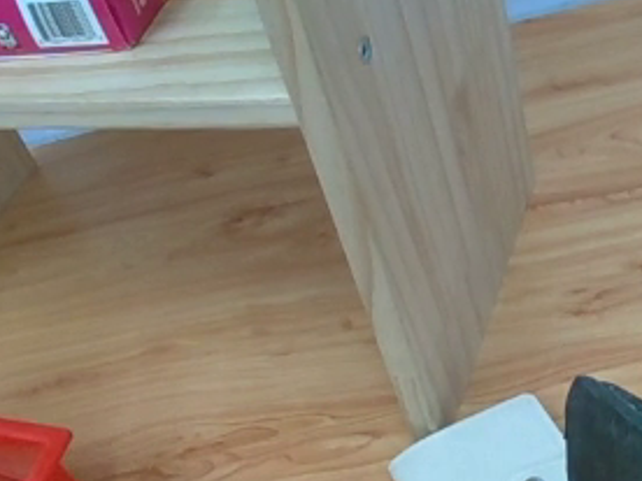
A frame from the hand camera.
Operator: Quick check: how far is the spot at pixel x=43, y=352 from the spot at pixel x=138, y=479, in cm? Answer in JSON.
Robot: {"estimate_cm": 13.4}
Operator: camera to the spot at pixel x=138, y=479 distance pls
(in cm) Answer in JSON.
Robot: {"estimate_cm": 51.8}
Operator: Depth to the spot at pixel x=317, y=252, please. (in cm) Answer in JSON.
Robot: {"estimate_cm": 60.9}
